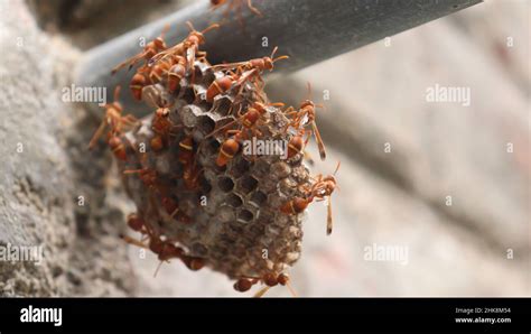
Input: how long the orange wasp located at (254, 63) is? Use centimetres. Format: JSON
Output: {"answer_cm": 2.0}
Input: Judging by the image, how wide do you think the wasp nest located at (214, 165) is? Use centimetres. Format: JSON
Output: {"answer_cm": 5.5}
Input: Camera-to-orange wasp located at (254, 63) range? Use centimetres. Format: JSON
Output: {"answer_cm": 26.4}
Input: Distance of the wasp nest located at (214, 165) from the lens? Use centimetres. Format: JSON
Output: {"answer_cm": 26.8}
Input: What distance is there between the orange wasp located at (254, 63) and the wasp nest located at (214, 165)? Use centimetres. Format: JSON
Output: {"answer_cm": 2.9}
